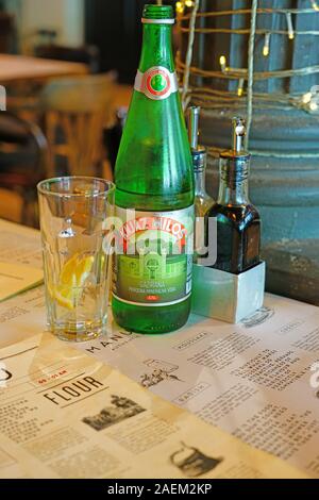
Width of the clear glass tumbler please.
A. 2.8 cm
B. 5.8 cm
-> B
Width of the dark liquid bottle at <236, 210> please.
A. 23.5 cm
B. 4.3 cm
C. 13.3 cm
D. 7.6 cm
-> B
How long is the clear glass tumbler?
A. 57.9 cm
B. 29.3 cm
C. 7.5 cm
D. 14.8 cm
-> D
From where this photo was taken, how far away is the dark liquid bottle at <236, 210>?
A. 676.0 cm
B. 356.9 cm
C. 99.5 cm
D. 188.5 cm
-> C
